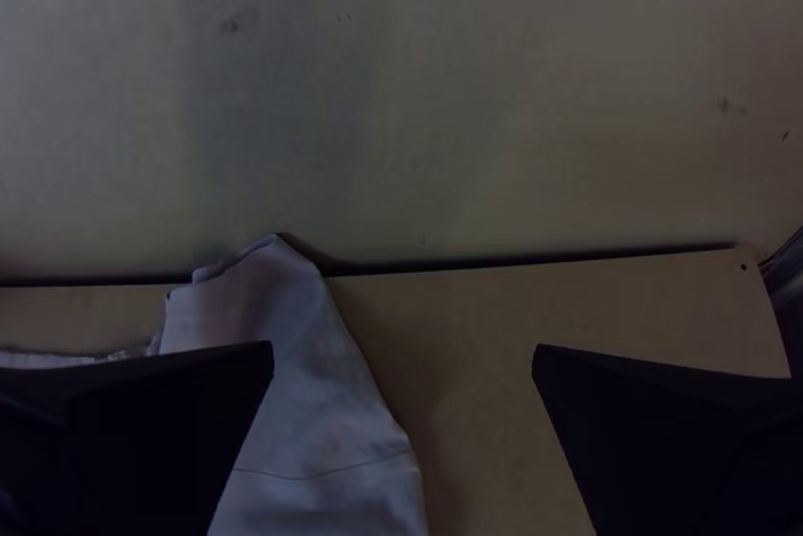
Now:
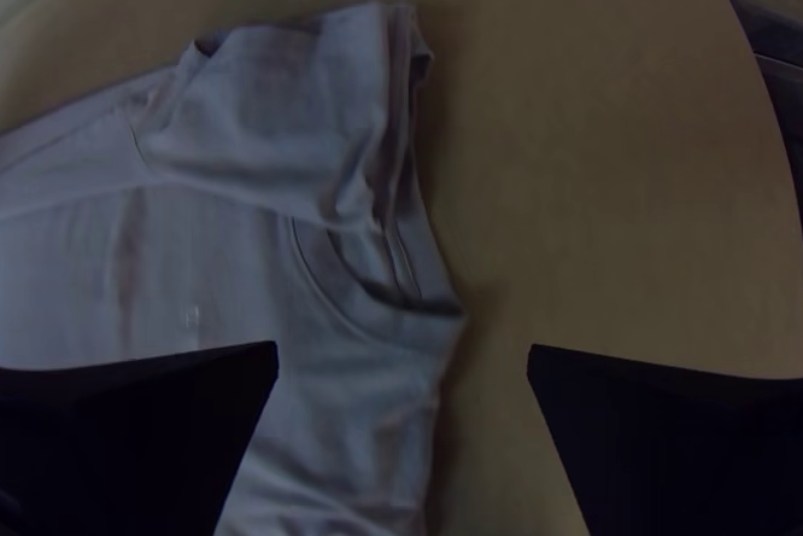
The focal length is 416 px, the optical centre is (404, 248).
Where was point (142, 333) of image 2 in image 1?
out of view
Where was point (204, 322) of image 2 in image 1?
out of view
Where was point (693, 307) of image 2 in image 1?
out of view
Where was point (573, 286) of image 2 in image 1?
out of view
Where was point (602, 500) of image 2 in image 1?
on the gripper
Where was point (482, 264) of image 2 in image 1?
out of view
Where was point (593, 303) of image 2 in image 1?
out of view
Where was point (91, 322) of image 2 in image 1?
out of view
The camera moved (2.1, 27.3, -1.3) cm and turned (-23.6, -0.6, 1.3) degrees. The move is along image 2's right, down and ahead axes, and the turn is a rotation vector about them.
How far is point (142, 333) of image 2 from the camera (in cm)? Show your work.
Match in image 1: out of view, so can't triangulate
Depth ~ 24.2 cm
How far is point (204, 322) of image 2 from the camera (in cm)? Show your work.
Match in image 1: out of view, so can't triangulate
Depth ~ 24.0 cm
